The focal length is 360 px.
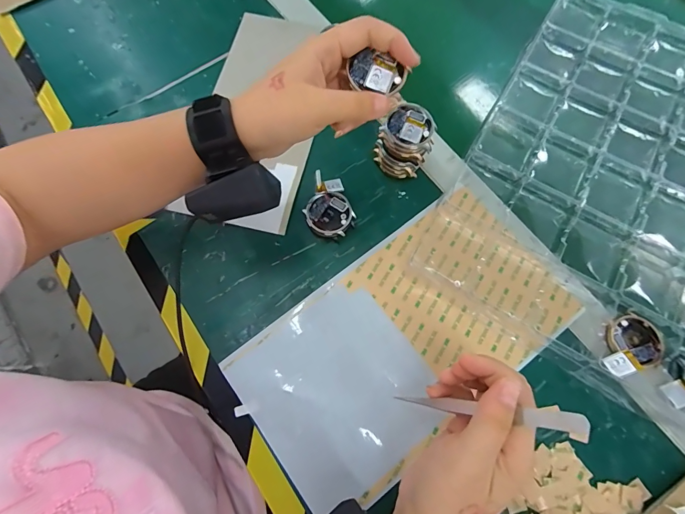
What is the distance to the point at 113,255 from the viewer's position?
1162 mm

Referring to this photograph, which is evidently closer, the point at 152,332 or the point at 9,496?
the point at 9,496

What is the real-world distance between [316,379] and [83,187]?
24.7 centimetres

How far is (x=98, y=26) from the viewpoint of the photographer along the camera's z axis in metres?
0.452

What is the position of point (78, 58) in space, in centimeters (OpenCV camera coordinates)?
(-32.1, -24.1, 43.3)

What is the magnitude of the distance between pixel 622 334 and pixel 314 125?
32.5 centimetres

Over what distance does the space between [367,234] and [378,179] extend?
6.4 centimetres

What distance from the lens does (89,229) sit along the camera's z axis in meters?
0.303

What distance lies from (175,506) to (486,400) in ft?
0.671

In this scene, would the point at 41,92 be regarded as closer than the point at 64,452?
No

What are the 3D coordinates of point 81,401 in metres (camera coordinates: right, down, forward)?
(-0.196, 0.108, 0.268)

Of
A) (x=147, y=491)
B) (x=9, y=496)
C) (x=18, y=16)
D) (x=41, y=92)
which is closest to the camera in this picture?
(x=9, y=496)

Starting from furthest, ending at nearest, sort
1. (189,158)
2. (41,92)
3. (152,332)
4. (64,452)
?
(152,332)
(41,92)
(189,158)
(64,452)

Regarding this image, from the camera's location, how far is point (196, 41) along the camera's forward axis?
1.445 ft

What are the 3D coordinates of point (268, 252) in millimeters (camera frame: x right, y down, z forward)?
(-74, -5, 358)

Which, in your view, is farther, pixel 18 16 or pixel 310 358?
pixel 18 16

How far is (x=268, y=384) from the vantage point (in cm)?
31.7

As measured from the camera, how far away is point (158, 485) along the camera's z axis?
0.225 metres

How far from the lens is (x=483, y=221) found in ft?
1.188

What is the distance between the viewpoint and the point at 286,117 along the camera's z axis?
24.7 cm

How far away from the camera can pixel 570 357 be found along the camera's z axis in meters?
0.313

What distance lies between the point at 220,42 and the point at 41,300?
1089 millimetres

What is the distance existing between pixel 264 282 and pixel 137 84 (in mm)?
292
